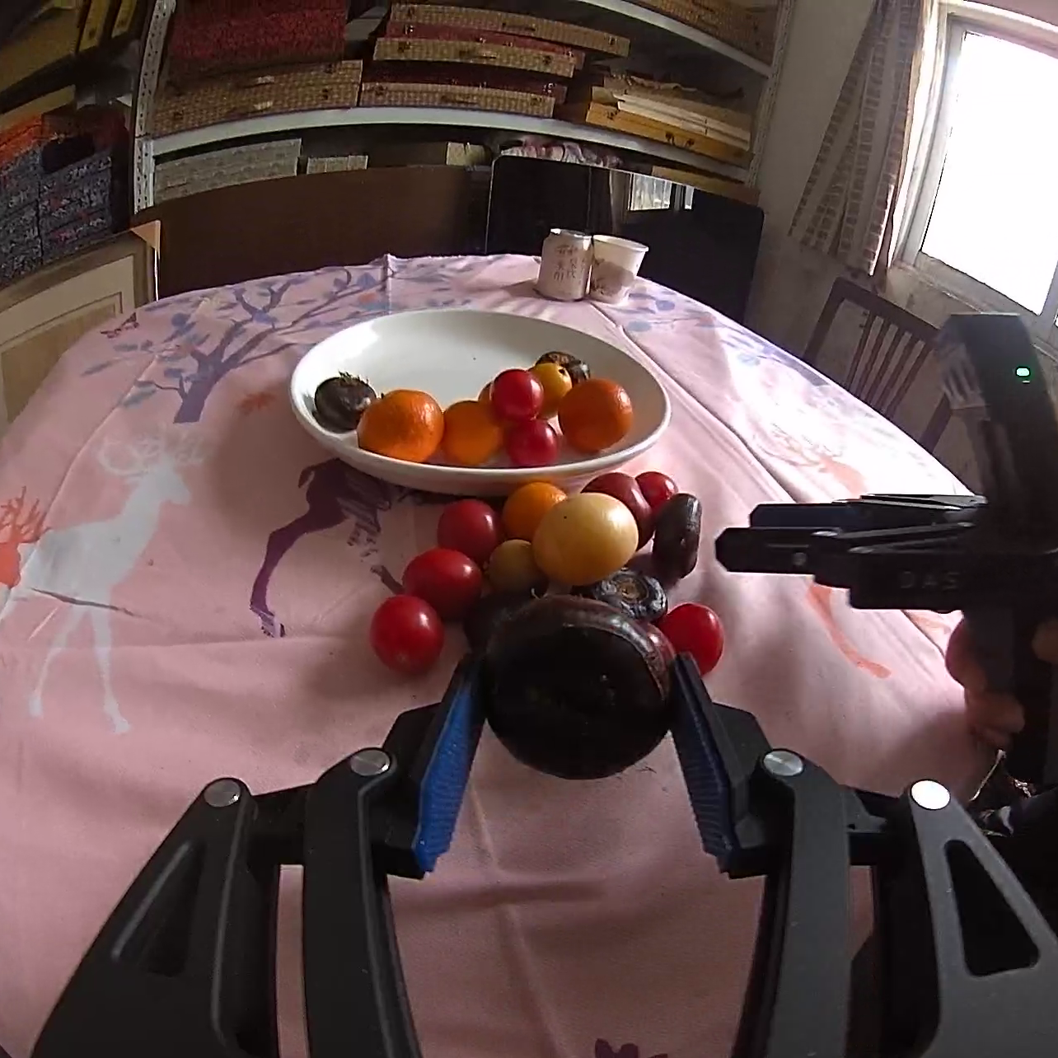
Okay, the yellow fruit at (583, 540) versus the white plate at (447, 355): which one's closer to the camera?
A: the yellow fruit B: the white plate
Answer: A
What's the grasp width for the yellow fruit at (583, 540)?
A: 4.3cm B: 6.3cm C: 2.9cm D: 9.4cm
Answer: A
How wide is the dark purple fruit at (574, 675) from the gripper's point of view?
A: 4.0cm B: 7.7cm C: 2.1cm
Answer: A
Guess how far the dark purple fruit at (574, 675) is from the lens.
A: 38.2cm B: 72.4cm C: 20.2cm D: 10.7cm
Answer: D
